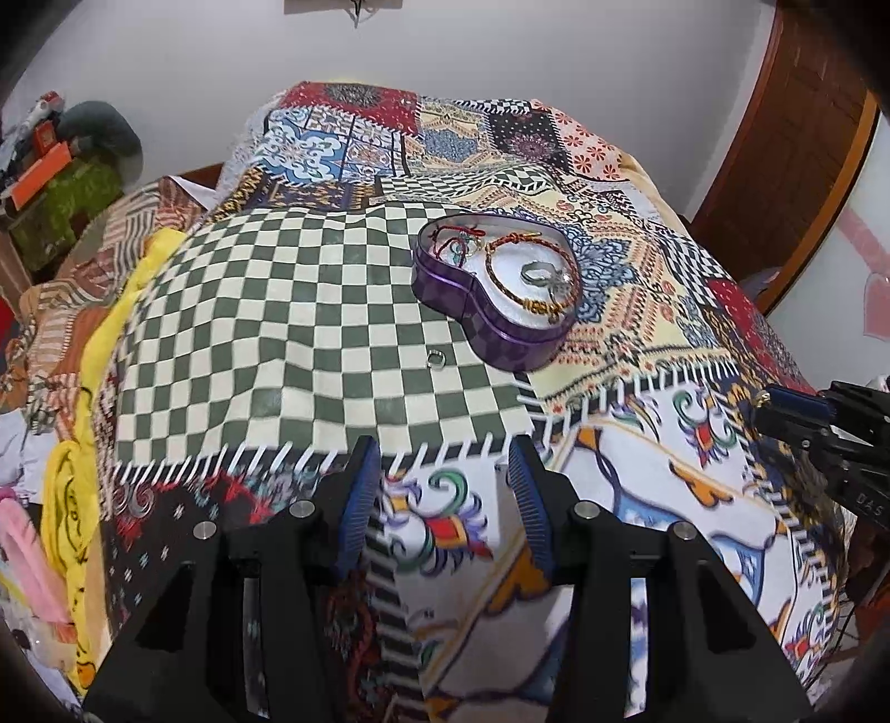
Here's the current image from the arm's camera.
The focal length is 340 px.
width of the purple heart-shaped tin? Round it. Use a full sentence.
A grasp on the purple heart-shaped tin requires a jaw opening of about 10 cm.
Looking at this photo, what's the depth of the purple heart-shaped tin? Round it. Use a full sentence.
The distance between the camera and the purple heart-shaped tin comes out to 18 cm.
